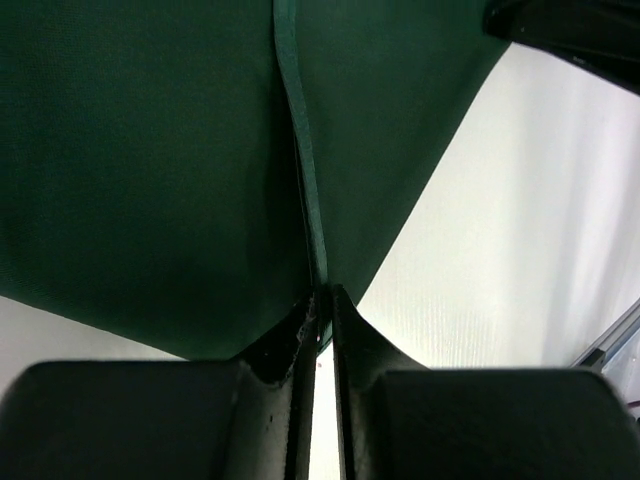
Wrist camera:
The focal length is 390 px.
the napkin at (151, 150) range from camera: 11.8 cm
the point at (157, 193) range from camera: 12.2 cm
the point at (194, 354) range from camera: 14.4 cm
